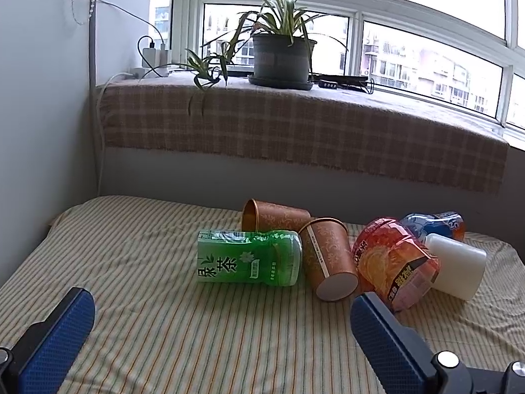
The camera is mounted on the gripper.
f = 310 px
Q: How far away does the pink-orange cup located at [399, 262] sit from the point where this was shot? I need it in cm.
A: Its depth is about 29.5 centimeters.
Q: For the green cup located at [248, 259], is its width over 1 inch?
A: yes
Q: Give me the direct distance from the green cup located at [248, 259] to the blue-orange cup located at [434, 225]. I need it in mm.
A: ~298 millimeters
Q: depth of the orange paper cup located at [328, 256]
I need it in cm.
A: That's 32.6 centimeters.
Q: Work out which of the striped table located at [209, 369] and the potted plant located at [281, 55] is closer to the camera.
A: The striped table.
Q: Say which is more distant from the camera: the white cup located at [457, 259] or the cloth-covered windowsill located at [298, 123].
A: The more distant is the cloth-covered windowsill.
